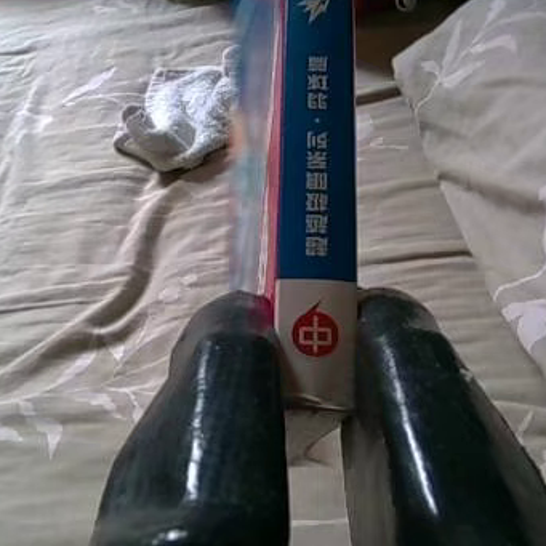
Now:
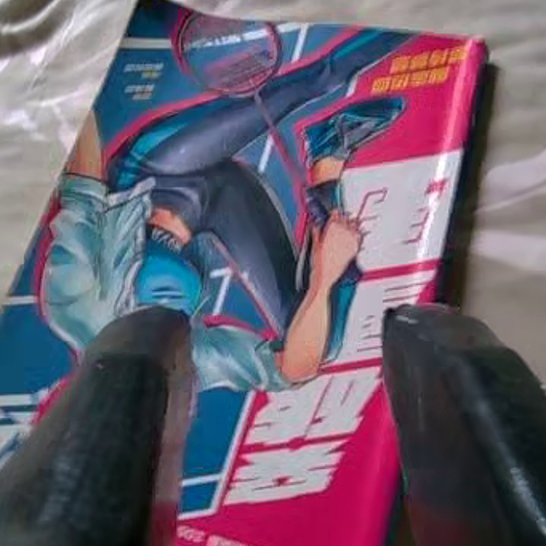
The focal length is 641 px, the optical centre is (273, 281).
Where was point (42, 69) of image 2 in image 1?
[122, 364]
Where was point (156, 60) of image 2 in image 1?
hidden
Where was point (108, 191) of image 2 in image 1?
hidden
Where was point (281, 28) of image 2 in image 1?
hidden
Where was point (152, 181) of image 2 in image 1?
hidden
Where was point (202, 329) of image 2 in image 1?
out of view
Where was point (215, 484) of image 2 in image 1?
out of view
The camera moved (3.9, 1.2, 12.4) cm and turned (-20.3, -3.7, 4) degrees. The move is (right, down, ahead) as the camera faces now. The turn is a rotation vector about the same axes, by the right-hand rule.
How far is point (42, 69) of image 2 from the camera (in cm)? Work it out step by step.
Match in image 1: (122, 364)
Lens distortion: small
Corrected for the turn = (122, 364) rotated by (20.3, 3.7, -4) degrees = (162, 144)
Shift in x = 162 - 42 = 120 px
Pixels from centre = 162 - 273 = -111 px
Depth = (focal length * move right - pixels from centre * move ahead) / shift = (641 * 3.9 - (-111) * 12.4) / 120 = (2499.9 - (-1376.4)) / 120 = 3876.3 / 120 = 32.3 cm
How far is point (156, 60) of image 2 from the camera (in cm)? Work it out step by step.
Match in image 1: hidden, so can't triangulate
Depth: about 27.8 cm
